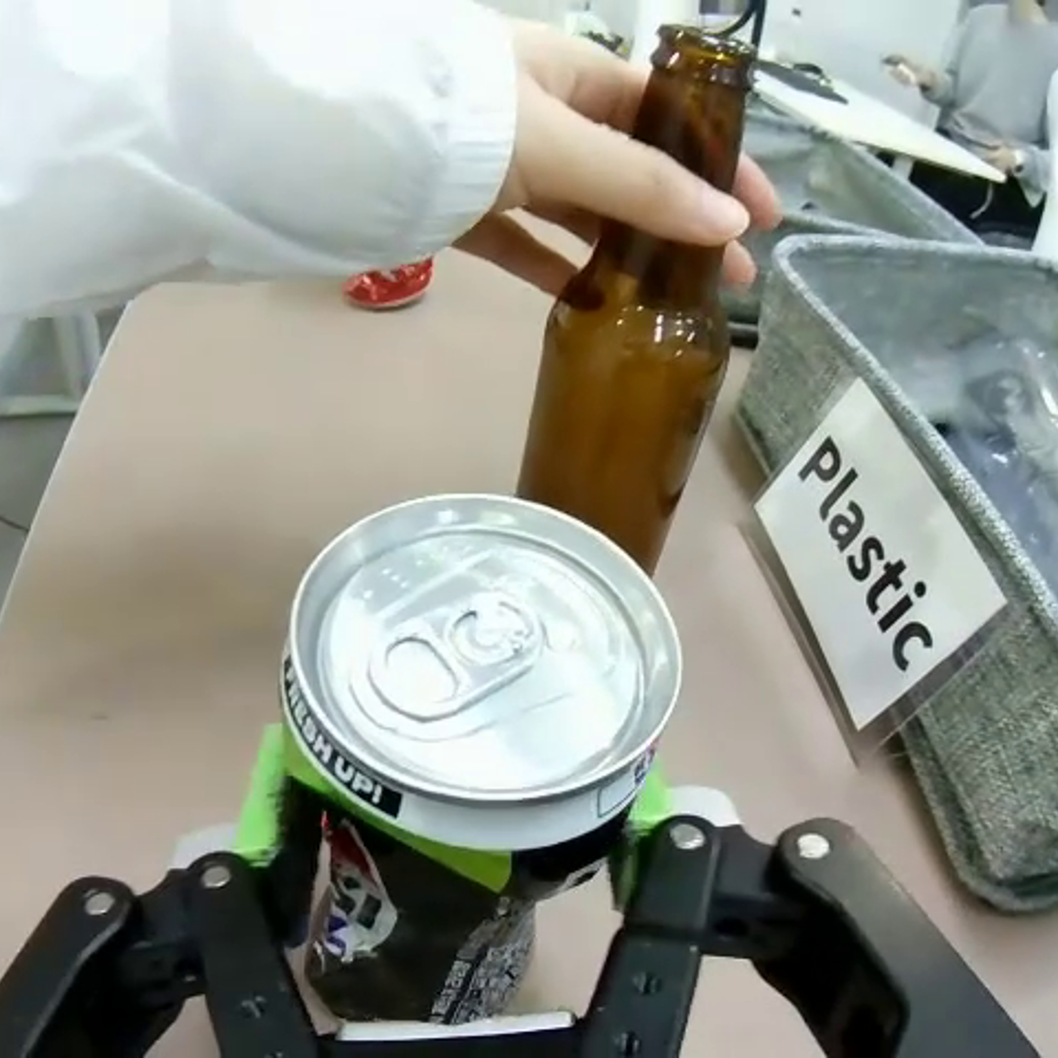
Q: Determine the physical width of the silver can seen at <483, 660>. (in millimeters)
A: 51 mm
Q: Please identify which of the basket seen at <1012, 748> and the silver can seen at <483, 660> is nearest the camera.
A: the silver can
